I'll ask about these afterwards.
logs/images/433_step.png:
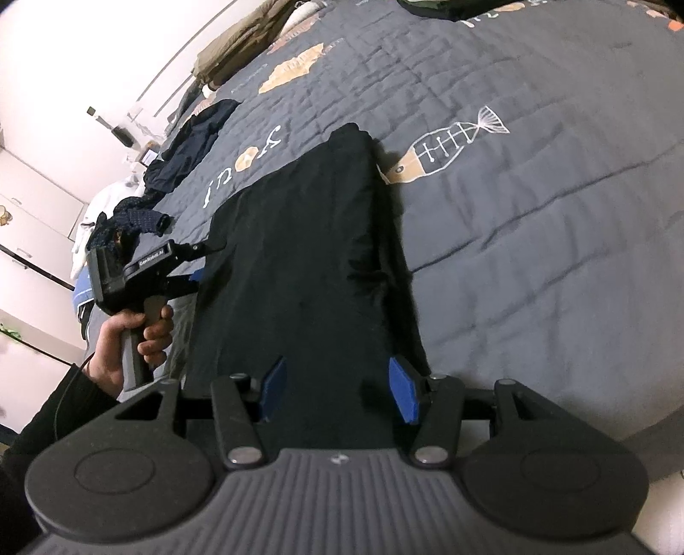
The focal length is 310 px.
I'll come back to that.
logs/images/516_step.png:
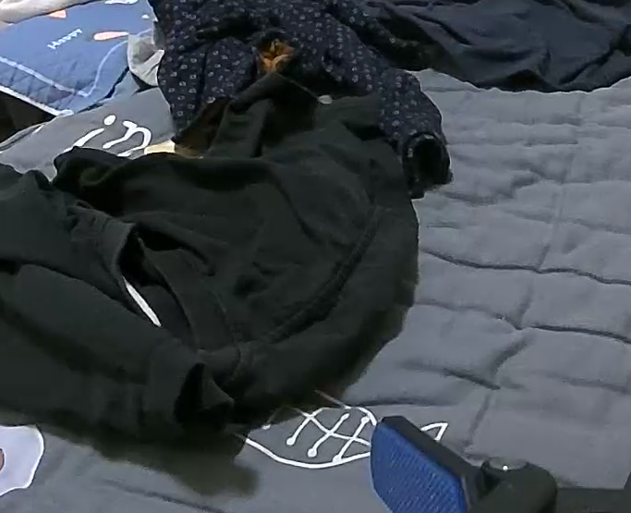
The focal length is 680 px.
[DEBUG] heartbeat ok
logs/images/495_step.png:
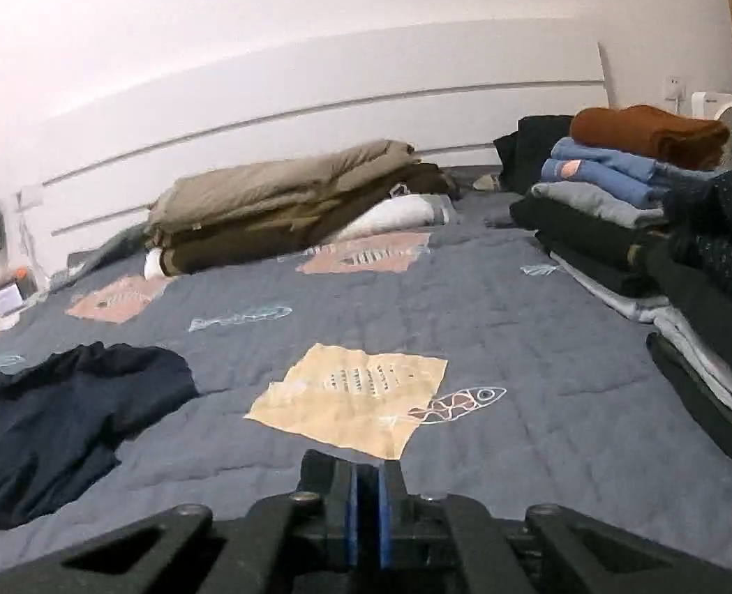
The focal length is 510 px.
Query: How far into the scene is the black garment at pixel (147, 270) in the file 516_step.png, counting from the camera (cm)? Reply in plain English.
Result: The depth of the black garment at pixel (147, 270) in the file 516_step.png is 39 cm.
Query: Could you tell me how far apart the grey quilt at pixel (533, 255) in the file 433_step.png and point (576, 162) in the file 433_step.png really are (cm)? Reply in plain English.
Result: A straight line from the grey quilt at pixel (533, 255) in the file 433_step.png to point (576, 162) in the file 433_step.png would be 9 cm long.
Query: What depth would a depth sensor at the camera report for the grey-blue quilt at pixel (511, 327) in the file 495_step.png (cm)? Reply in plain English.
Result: Relative to the camera, the grey-blue quilt at pixel (511, 327) in the file 495_step.png sits at a depth of 65 cm.
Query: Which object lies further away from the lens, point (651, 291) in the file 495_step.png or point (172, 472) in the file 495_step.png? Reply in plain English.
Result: Comparing point (172, 472) in the file 495_step.png and point (651, 291) in the file 495_step.png, the more distant object is point (651, 291) in the file 495_step.png.
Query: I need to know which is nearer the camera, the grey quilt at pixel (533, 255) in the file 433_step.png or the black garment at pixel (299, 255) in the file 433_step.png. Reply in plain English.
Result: Weighing the grey quilt at pixel (533, 255) in the file 433_step.png against the black garment at pixel (299, 255) in the file 433_step.png for camera distance, the nearer is the grey quilt.
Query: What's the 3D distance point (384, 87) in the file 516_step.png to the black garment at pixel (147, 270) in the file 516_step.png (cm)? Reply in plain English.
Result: The distance separating point (384, 87) in the file 516_step.png and the black garment at pixel (147, 270) in the file 516_step.png is roughly 32 cm.
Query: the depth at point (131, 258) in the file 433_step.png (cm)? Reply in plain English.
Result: In camera coordinates, point (131, 258) in the file 433_step.png has a depth of 74 cm.
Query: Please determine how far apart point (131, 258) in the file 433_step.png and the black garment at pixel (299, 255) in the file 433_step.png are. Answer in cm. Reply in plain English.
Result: The straight-line distance between point (131, 258) in the file 433_step.png and the black garment at pixel (299, 255) in the file 433_step.png is 72 cm.
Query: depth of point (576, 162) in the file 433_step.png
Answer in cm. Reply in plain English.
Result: The distance from the camera to point (576, 162) in the file 433_step.png is 18 cm.
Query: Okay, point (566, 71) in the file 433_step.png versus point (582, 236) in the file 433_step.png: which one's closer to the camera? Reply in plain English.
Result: Between point (566, 71) in the file 433_step.png and point (582, 236) in the file 433_step.png, the one closer to the camera is point (582, 236) in the file 433_step.png.
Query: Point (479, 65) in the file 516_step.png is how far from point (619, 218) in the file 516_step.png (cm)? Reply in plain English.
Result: A straight line from point (619, 218) in the file 516_step.png to point (479, 65) in the file 516_step.png would be 28 cm long.
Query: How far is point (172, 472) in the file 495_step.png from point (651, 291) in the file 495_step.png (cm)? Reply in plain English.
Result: Point (172, 472) in the file 495_step.png and point (651, 291) in the file 495_step.png are 59 cm apart.
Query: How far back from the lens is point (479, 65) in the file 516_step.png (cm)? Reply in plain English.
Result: Point (479, 65) in the file 516_step.png sits 67 cm from the camera.
